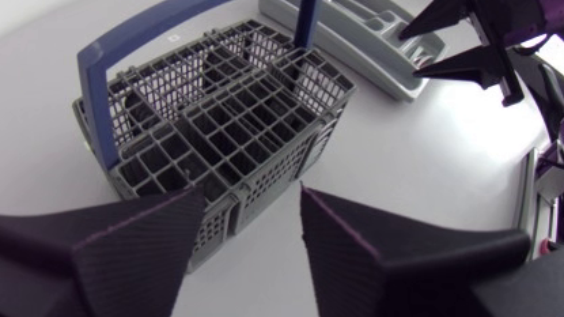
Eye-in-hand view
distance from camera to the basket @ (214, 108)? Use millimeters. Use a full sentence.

The range from the camera to the basket @ (214, 108) is 230 mm.

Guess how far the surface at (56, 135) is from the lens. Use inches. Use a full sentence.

Relative to the camera, the surface at (56, 135) sits at a depth of 12.3 in.

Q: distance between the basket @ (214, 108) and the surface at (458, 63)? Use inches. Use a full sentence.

The basket @ (214, 108) and the surface at (458, 63) sit about 8.8 in from each other.

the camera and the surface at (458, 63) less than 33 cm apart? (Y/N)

Y

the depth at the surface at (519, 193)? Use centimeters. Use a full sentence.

From the lens, the surface at (519, 193) is about 41.1 cm away.

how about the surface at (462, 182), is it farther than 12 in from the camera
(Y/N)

Y

